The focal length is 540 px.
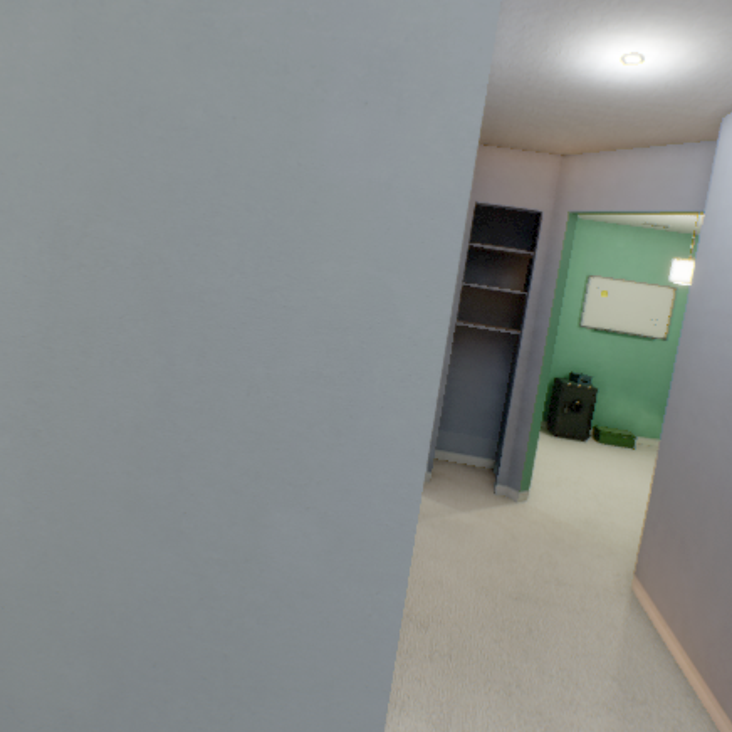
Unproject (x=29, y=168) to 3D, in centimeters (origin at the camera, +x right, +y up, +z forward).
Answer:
(-57, 34, 92)

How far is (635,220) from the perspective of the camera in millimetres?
5569

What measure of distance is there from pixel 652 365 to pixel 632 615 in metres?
4.20

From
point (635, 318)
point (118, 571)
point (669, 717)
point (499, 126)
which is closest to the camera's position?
point (118, 571)

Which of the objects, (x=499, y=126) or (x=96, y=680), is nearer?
(x=96, y=680)

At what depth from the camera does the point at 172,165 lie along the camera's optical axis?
88cm

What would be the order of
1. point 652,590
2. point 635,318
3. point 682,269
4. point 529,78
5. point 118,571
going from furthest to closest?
1. point 635,318
2. point 682,269
3. point 652,590
4. point 529,78
5. point 118,571

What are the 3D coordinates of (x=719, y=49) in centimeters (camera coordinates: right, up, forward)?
(136, 122, 189)

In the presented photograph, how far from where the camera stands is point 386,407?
884 mm

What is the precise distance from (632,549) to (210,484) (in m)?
3.27

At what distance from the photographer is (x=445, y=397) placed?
4.58 meters

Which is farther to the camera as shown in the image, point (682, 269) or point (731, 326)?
point (682, 269)

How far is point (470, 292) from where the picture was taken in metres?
4.43

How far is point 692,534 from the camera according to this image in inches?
92.0

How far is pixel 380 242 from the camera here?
2.78 feet

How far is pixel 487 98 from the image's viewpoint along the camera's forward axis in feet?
9.15

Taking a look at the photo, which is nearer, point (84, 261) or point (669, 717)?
point (84, 261)

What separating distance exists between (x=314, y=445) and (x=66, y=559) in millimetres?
499

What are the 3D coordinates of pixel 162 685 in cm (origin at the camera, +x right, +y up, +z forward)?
(-35, -56, 102)

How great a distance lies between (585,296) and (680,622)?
14.4 ft

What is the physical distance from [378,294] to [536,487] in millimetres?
3836

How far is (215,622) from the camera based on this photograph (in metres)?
0.98

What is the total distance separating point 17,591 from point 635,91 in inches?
114
